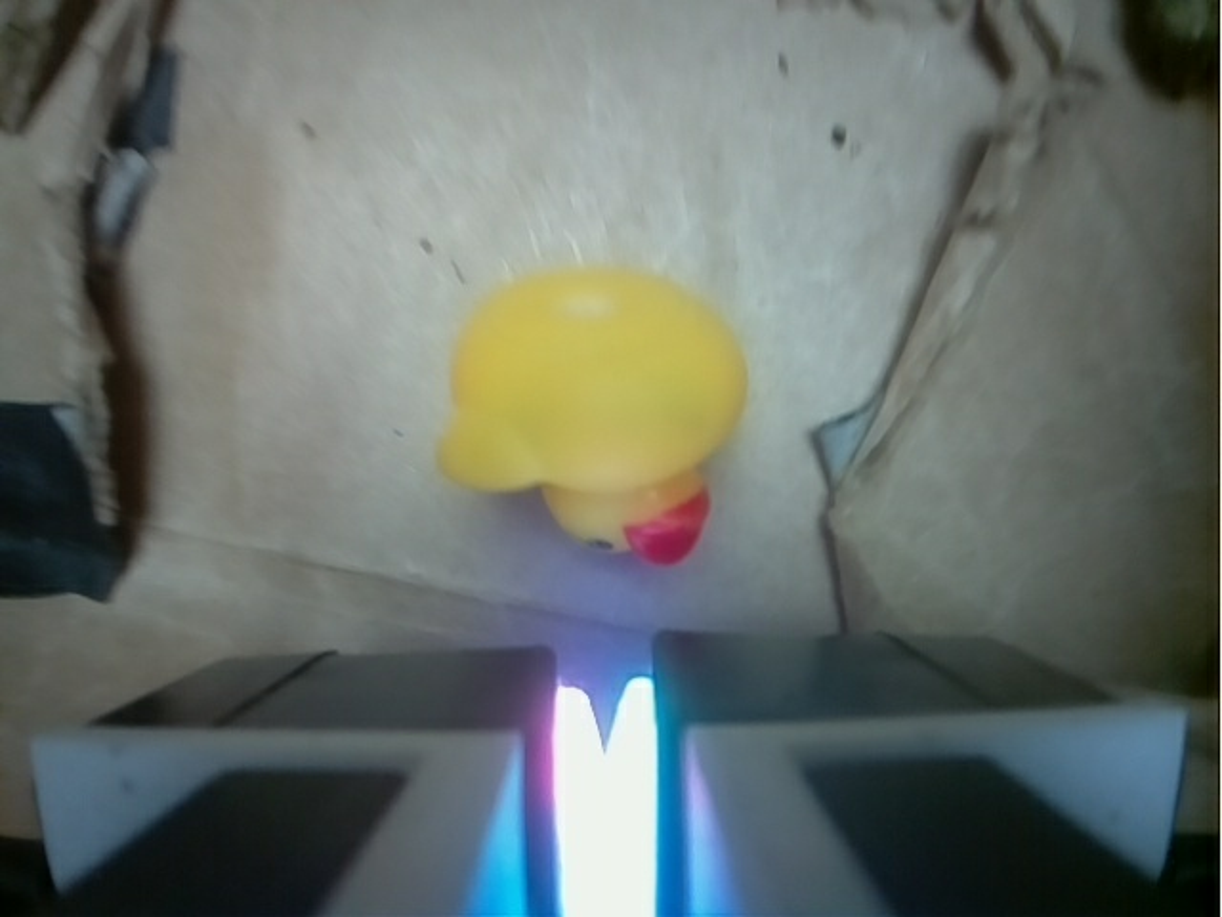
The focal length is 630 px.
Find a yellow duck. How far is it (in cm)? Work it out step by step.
Location: (600, 381)
Edges: (456, 356), (721, 443)
Size in the image = √((721 - 456)² + (443 - 356)²) = 279 px
Real size ≈ 3.0 cm
Depth = focal length × real size / size in the image = 630 × 3.0 / 279 = 6.8 cm
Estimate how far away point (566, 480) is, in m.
0.07
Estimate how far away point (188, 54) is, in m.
0.08
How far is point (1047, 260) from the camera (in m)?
0.08
